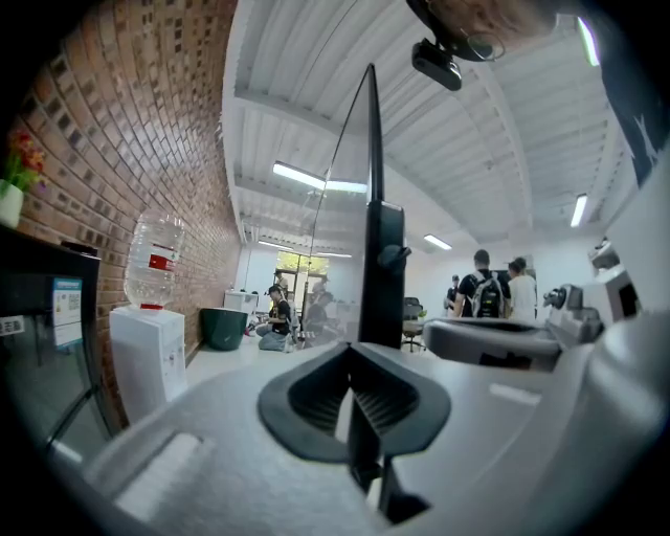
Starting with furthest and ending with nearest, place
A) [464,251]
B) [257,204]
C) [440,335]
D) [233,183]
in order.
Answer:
[464,251]
[257,204]
[233,183]
[440,335]

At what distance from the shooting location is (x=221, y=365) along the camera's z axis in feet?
4.078

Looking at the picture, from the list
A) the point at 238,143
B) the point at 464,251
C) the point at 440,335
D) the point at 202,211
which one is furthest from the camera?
the point at 464,251

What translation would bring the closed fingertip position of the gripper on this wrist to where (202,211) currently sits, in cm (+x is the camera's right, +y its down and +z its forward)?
(-131.5, -58.1, 108.0)

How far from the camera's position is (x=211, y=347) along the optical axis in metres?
1.565

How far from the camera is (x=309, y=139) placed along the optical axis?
1.480 m

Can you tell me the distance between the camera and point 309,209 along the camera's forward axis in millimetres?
2767

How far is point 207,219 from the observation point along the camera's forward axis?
1.365 m

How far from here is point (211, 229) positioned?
1580mm

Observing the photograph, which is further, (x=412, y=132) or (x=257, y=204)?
(x=257, y=204)

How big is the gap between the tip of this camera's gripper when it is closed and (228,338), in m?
2.250

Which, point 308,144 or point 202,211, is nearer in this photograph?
point 202,211

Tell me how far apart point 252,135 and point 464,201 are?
3.185 m

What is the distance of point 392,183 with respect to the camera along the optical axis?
6.868 ft

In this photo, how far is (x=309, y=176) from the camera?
1.612 meters

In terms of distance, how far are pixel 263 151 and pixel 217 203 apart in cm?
86.7

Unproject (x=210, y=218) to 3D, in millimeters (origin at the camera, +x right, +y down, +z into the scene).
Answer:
(-1440, -549, 1450)

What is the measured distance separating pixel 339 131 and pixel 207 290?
2472 millimetres

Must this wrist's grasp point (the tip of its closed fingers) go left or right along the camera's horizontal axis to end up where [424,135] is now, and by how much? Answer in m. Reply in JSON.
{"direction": "right", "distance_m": 0.872}

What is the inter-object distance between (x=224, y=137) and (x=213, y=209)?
2.586 feet

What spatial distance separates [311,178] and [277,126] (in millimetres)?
693

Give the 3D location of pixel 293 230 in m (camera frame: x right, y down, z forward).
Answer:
(-1.103, -0.878, 3.696)

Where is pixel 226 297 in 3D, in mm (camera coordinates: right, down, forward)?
(-2358, 649, 2876)

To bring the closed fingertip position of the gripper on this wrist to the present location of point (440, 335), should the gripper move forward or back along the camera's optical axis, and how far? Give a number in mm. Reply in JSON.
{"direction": "back", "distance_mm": 27}

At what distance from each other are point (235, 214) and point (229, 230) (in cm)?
33.5

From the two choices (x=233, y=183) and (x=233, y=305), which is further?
(x=233, y=305)

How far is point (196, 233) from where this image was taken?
116.4cm
